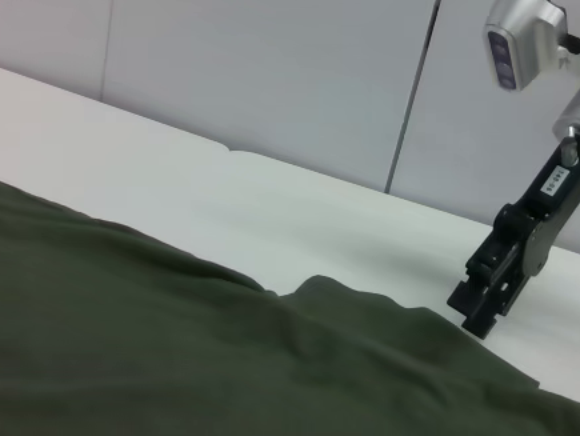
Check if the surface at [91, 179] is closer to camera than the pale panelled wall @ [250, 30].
Yes.
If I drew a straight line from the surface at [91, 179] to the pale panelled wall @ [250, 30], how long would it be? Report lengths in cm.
28.9
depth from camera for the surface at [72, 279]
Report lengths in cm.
55.8
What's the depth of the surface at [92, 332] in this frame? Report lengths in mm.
497
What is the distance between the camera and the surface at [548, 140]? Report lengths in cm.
84.5
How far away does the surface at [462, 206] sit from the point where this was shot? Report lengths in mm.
896
